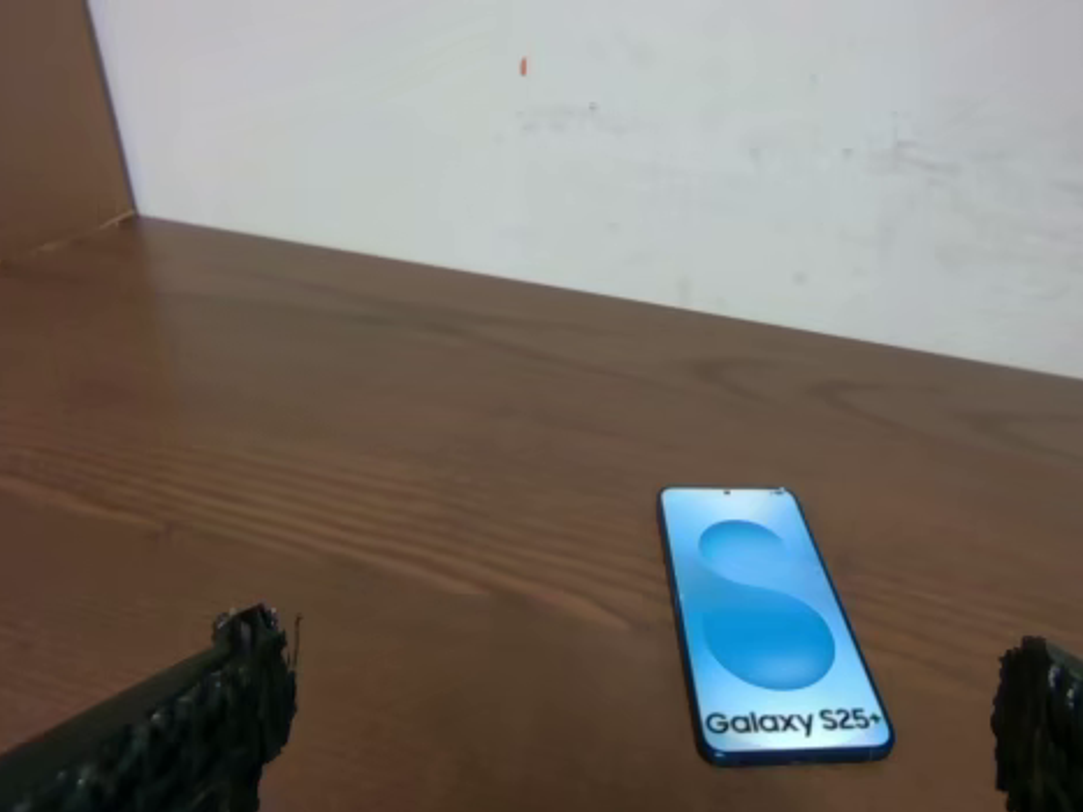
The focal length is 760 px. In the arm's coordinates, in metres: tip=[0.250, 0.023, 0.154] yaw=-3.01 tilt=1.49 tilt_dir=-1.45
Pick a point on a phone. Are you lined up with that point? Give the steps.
Phone: pixel (785, 697)
Where the gripper would land, going straight down: below the picture
Offset right in the picture: about 0.074 m
Offset up in the picture: about 0.130 m
Picture right, in the arm's axes = (cos(yaw), sin(yaw)) = (cos(-3.01), sin(-3.01)) = (-0.991, -0.131)
Picture up, in the arm's axes = (-sin(yaw), cos(yaw)) = (0.131, -0.991)
Move = offset right * picture right + offset up * picture up = 0.074 * (-0.991, -0.131) + 0.130 * (0.131, -0.991) = (-0.056, -0.139) m
Target = tip + move = (0.250, 0.023) + (-0.056, -0.139) = (0.194, -0.116) m
Distance to move = sqrt((-0.056)^2 + (-0.139)^2) = 0.150 m
Lined up (within 0.02 m)? 0.150 >= 0.02, so no
